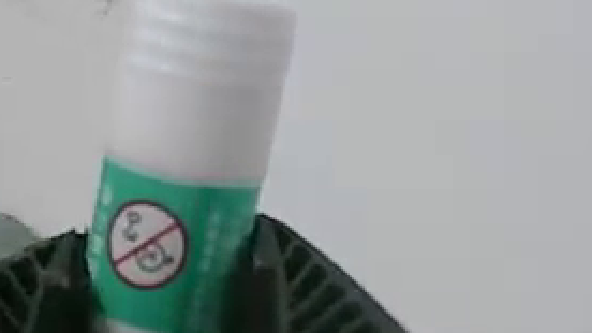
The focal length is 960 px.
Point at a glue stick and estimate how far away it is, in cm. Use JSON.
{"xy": [206, 56], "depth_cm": 11.8}
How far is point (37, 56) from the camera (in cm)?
67.2
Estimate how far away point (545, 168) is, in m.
0.424
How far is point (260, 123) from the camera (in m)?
0.122
